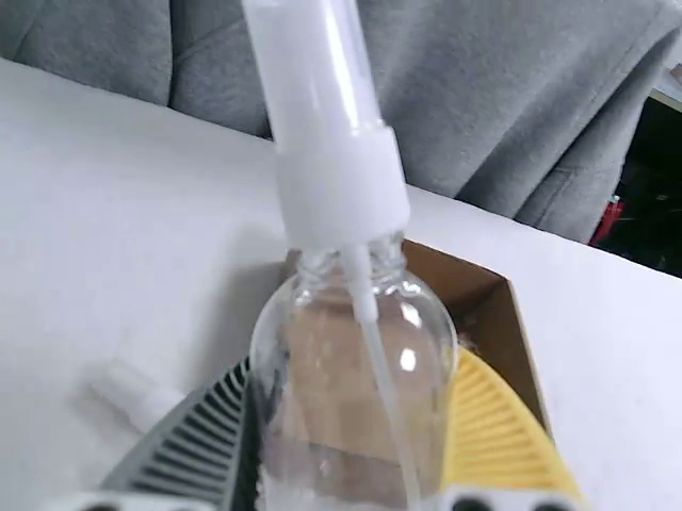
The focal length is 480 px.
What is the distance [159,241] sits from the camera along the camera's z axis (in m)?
0.302

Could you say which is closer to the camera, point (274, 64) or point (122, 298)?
point (274, 64)

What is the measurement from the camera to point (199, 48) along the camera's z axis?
1.235 ft

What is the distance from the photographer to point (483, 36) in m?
0.393

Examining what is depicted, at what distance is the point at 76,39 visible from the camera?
357 mm

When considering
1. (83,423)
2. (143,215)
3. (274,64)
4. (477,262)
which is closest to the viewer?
(274,64)

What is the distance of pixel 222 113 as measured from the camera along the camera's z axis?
0.419m

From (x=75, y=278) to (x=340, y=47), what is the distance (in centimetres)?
21.8

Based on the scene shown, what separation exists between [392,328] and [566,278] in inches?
15.51

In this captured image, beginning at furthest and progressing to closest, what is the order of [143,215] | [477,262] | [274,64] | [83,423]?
1. [477,262]
2. [143,215]
3. [83,423]
4. [274,64]

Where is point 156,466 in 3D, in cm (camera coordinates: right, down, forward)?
(-4.4, 5.0, 11.4)

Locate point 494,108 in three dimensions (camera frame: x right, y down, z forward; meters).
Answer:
(0.141, -0.136, 0.441)

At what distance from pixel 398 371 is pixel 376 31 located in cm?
33.5

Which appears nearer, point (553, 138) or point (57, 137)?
point (57, 137)

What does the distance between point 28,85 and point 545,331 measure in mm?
440

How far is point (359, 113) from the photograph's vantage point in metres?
0.115

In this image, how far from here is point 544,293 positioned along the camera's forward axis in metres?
0.434

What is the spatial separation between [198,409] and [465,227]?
369 mm

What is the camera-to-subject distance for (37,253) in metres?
0.263

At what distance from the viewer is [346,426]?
0.429 ft

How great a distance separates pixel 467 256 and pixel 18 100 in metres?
0.365

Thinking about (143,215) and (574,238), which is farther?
(574,238)

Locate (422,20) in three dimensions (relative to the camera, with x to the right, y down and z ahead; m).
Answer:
(0.065, -0.189, 0.386)
